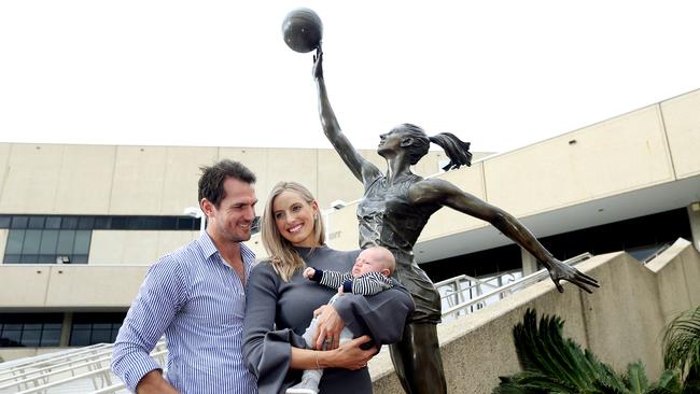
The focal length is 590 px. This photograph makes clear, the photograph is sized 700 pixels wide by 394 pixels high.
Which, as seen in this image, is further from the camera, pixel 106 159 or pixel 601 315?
pixel 106 159

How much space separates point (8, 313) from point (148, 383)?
35.6 meters

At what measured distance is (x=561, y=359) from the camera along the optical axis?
6.05 metres

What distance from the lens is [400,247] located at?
12.2ft

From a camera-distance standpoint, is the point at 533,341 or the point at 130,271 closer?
the point at 533,341

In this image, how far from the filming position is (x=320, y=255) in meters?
2.49

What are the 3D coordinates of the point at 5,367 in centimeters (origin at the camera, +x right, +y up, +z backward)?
(-685, -340, -1181)

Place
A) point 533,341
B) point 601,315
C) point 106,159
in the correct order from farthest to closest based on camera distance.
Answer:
point 106,159, point 601,315, point 533,341

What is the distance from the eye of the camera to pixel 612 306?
8.61m

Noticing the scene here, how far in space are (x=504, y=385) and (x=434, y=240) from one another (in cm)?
1555

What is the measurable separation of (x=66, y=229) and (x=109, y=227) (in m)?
2.49

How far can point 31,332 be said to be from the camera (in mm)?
32312

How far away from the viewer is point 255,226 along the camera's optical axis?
2939mm

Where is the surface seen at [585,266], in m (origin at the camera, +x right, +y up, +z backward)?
(3.37, -0.99, -8.49)

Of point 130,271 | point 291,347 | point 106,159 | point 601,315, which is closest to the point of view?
point 291,347

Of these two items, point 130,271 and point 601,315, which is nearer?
point 601,315

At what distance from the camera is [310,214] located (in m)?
2.49

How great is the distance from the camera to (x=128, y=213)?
36.1 meters

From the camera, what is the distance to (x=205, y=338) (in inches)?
86.3

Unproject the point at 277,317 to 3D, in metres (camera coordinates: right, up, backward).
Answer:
(-0.28, -0.46, -2.28)

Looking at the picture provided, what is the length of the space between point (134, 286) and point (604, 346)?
27011 millimetres

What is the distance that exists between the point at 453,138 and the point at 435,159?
31.1 meters

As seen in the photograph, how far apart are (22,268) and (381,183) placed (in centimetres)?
3174
